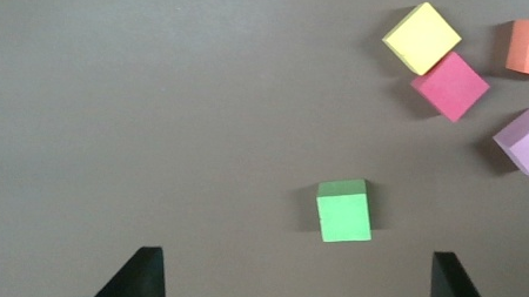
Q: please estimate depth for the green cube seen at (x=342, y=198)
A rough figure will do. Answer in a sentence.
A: I'd estimate 553mm.
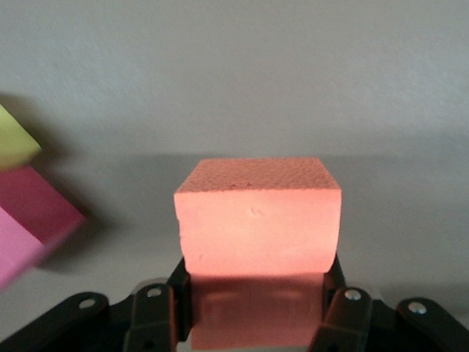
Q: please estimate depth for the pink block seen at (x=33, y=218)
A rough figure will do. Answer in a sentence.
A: I'd estimate 231mm.
